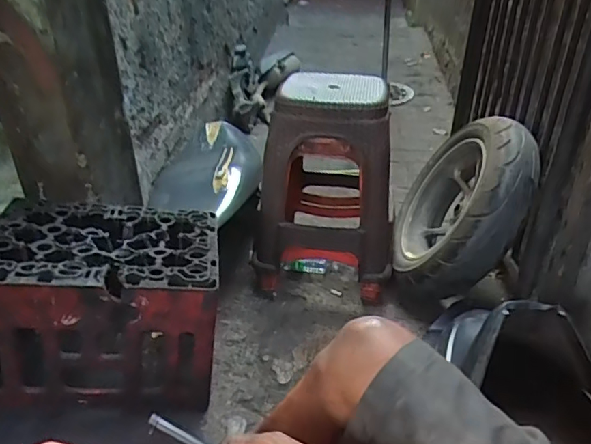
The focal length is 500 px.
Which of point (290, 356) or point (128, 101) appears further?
point (128, 101)

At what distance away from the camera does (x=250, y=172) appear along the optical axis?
56.75 inches

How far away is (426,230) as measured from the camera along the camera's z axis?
1.452 meters

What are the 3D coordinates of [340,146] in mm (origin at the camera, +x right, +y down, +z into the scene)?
(108, -182, 1216)

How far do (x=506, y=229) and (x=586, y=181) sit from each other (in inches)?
7.63

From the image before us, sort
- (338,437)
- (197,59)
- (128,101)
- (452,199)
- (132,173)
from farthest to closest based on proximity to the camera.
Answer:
1. (197,59)
2. (452,199)
3. (128,101)
4. (132,173)
5. (338,437)

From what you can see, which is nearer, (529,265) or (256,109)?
(529,265)

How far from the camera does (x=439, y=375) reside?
0.439m

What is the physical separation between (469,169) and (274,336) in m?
0.700

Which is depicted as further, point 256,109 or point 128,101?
point 256,109

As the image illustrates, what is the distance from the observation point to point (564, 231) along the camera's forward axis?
107.1 centimetres

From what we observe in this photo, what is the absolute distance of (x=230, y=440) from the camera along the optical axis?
0.417 meters

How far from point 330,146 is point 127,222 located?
1.639 feet

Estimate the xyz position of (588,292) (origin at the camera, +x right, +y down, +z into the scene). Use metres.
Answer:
(0.613, 0.146, 1.057)

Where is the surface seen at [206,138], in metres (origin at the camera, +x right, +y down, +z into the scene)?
(-0.301, -0.282, 1.704)

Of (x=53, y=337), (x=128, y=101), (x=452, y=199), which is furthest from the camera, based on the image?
(x=452, y=199)

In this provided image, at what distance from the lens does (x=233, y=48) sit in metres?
2.809

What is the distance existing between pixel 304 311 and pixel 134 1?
93.7 centimetres

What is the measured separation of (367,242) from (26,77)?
2.750ft

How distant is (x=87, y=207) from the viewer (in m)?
1.033

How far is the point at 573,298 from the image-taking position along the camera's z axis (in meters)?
1.099

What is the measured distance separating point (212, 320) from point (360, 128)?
1.944ft

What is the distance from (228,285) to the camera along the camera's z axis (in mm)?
1435
